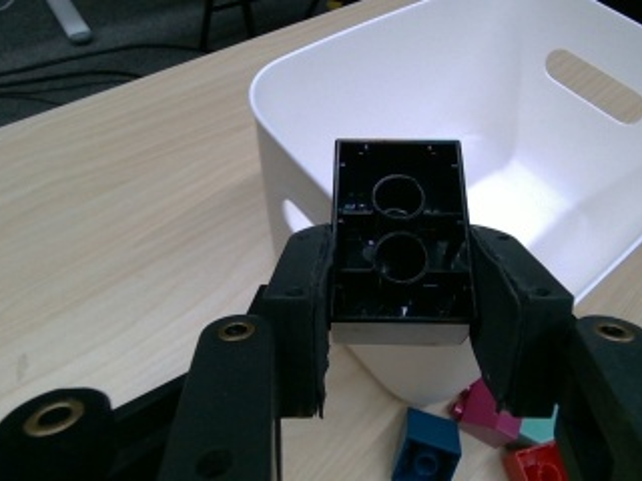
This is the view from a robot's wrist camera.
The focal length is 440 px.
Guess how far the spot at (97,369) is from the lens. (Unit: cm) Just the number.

28.2

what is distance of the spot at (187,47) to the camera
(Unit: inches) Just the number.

61.6

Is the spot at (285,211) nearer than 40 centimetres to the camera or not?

yes

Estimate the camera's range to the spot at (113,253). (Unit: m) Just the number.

0.330

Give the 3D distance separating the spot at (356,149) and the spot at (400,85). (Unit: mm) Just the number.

211

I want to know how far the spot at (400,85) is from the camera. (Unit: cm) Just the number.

30.7

